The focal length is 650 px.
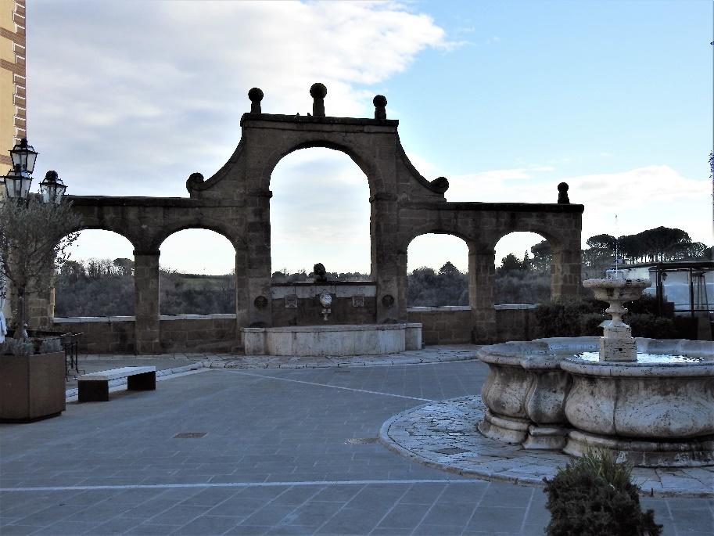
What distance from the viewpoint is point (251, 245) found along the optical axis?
16234mm

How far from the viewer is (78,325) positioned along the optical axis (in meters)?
15.6

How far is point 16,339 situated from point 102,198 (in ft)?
25.5

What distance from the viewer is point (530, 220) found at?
17.9 metres

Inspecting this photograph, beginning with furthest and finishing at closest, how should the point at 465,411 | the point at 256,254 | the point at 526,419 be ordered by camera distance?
the point at 256,254
the point at 465,411
the point at 526,419

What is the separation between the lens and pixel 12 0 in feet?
49.3

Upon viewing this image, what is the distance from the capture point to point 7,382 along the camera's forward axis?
8109 millimetres

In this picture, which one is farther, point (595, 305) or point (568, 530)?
point (595, 305)

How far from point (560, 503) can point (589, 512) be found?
0.15 m

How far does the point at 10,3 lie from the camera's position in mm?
15000

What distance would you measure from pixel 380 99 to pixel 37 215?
31.8 ft

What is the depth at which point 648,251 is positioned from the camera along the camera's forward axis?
104ft

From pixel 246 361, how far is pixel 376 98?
7700 millimetres

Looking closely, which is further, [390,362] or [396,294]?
[396,294]

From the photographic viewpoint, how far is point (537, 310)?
16.8m

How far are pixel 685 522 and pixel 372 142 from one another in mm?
13883

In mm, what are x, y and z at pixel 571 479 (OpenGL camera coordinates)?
(976, -962, -2963)

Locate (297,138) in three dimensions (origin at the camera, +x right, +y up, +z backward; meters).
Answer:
(-1.52, 3.32, -16.61)

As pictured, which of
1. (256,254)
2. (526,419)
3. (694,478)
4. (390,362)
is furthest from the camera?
(256,254)

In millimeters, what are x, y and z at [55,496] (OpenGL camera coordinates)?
(-2317, -1757, -5004)

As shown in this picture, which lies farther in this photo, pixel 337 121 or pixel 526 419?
pixel 337 121

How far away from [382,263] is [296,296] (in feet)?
7.73

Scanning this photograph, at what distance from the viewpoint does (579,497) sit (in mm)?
2859
